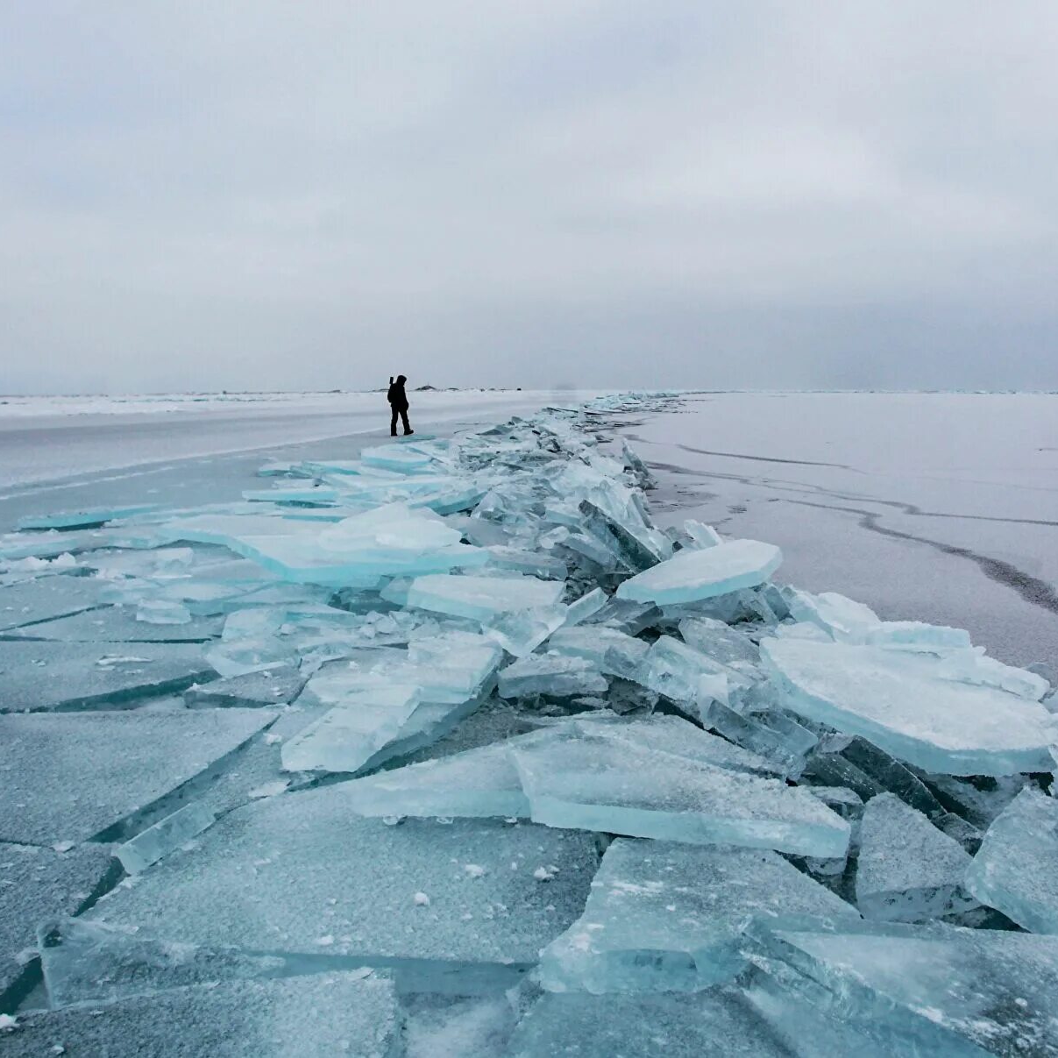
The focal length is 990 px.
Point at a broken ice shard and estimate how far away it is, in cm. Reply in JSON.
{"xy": [367, 889], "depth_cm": 239.6}
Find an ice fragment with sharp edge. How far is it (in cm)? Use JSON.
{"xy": [677, 915], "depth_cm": 221.0}
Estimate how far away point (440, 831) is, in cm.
267.9
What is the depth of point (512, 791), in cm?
272.1
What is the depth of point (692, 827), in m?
2.549
